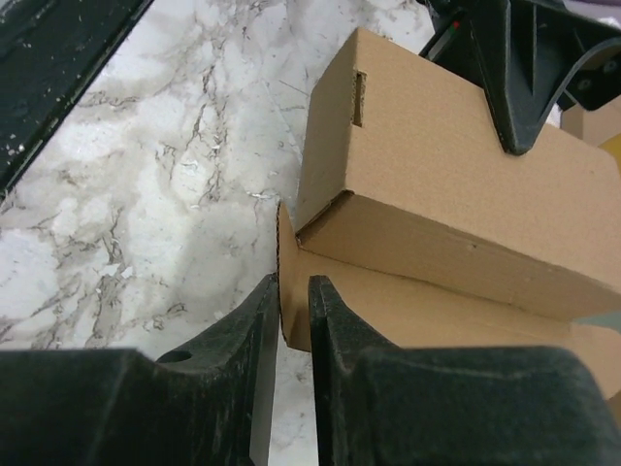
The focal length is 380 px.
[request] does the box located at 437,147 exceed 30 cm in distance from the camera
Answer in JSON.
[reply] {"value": false}
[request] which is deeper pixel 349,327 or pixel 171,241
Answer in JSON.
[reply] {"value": "pixel 171,241"}
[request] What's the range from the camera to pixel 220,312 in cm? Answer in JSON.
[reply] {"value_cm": 27.5}
